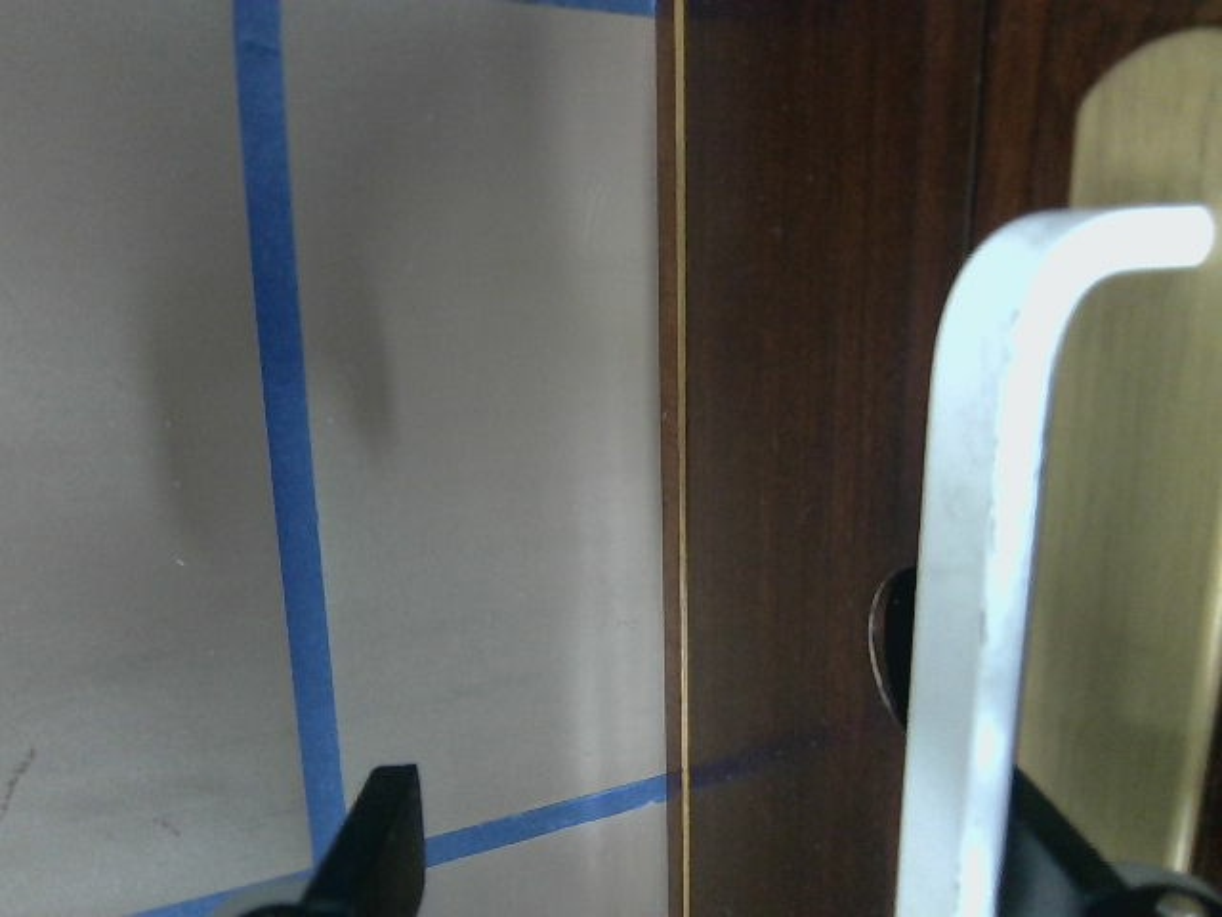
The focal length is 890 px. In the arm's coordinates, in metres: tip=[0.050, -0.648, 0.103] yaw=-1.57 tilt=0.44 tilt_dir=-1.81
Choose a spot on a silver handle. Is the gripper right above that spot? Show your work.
Silver handle: at (972, 574)
Where the gripper would land: (506, 591)
Gap right in the image ~ 0.013 m
Gap up in the image ~ 0.053 m
Image right, in the arm's axes = (cos(yaw), sin(yaw)) = (cos(-1.57), sin(-1.57)) = (0.001, -1.000)
Image up, in the arm's axes = (-sin(yaw), cos(yaw)) = (1.000, 0.001)
Move = gap right * image right + gap up * image up = 0.013 * (0.001, -1.000) + 0.053 * (1.000, 0.001) = (0.053, -0.013) m
Target = tip + move = (0.050, -0.648) + (0.053, -0.013) = (0.103, -0.661) m
Length of the move = sqrt(0.053**2 + (-0.013)**2) = 0.055 m
Lined up (within 0.02 m)? 0.055 >= 0.02, so no
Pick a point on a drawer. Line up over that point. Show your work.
Drawer: at (821, 478)
Where the gripper would land: (506, 591)
Gap right in the image ~ 0.051 m
Gap up in the image ~ 0.044 m
Image right, in the arm's axes = (cos(yaw), sin(yaw)) = (cos(-1.57), sin(-1.57)) = (0.001, -1.000)
Image up, in the arm's axes = (-sin(yaw), cos(yaw)) = (1.000, 0.001)
Move = gap right * image right + gap up * image up = 0.051 * (0.001, -1.000) + 0.044 * (1.000, 0.001) = (0.044, -0.051) m
Target = tip + move = (0.050, -0.648) + (0.044, -0.051) = (0.094, -0.699) m
Length of the move = sqrt(0.044**2 + (-0.051)**2) = 0.067 m
Already lined up (within 0.02 m)? 0.067 >= 0.02, so no
